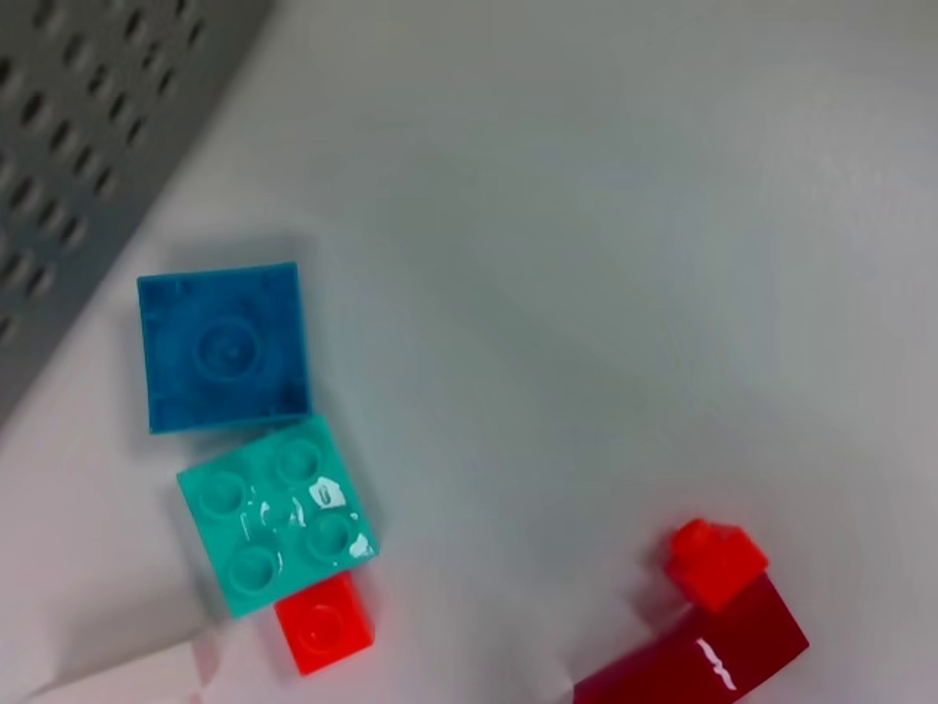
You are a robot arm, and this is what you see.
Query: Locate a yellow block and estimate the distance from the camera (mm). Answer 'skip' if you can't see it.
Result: skip
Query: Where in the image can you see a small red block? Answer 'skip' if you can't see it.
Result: column 715, row 562
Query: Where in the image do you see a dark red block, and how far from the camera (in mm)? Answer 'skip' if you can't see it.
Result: column 696, row 651, 181 mm
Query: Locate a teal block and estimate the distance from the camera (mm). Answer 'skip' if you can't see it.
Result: column 274, row 512, 178 mm
